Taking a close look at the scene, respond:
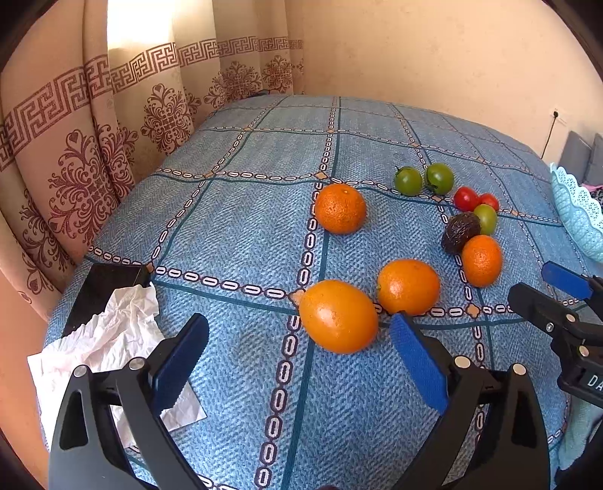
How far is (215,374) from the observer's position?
0.112 metres

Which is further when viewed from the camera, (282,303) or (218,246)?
(218,246)

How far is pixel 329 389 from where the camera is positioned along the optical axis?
0.106 meters

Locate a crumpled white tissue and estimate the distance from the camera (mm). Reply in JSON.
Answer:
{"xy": [113, 339], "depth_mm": 106}

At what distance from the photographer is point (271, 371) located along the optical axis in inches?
4.45

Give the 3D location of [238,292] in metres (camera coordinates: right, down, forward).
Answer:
(-0.040, 0.028, 0.147)

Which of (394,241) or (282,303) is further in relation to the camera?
(394,241)

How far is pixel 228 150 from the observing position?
281 millimetres

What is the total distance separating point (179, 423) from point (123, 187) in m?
0.257

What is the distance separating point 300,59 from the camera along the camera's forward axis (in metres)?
0.816

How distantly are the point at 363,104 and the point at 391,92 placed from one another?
720 mm

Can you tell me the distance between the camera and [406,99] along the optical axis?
87.9 cm

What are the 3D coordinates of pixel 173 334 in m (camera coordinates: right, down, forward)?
(-0.080, 0.054, 0.125)

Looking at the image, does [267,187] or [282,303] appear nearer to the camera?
[282,303]

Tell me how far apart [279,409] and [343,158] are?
246 mm

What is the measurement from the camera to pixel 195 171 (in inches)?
9.80

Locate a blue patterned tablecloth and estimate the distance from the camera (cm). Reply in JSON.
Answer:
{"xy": [241, 234], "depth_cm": 18.2}

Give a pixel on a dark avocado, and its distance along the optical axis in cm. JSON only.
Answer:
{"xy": [460, 232], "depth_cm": 14.1}

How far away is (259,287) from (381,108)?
0.453 meters

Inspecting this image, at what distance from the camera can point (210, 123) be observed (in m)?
0.347

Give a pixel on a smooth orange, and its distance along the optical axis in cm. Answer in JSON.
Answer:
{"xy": [338, 316], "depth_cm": 10.5}
